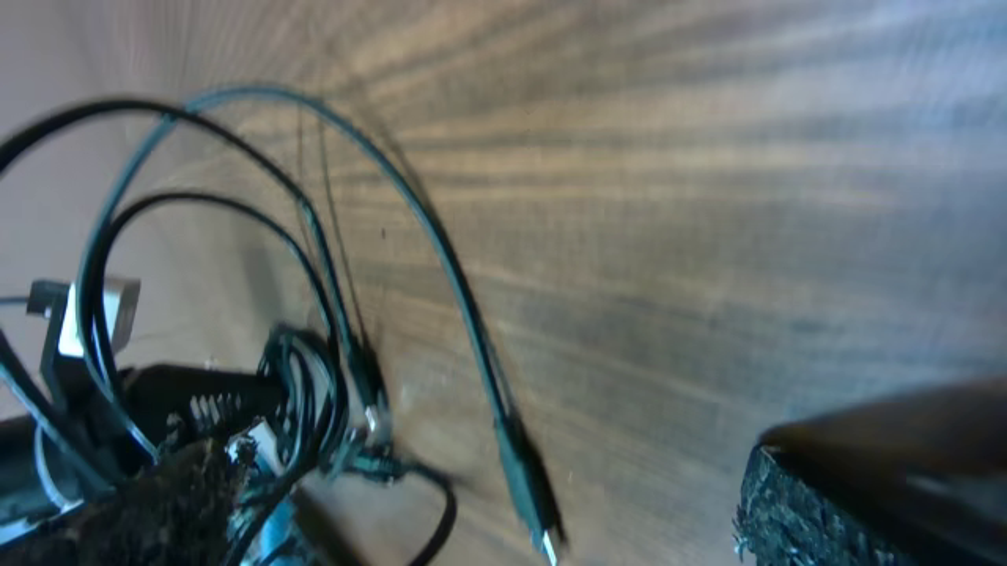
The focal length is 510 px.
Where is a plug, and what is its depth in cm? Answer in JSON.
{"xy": [529, 488], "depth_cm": 15.8}
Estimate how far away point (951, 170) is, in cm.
6.1
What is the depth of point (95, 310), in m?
0.273
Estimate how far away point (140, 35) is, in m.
0.400
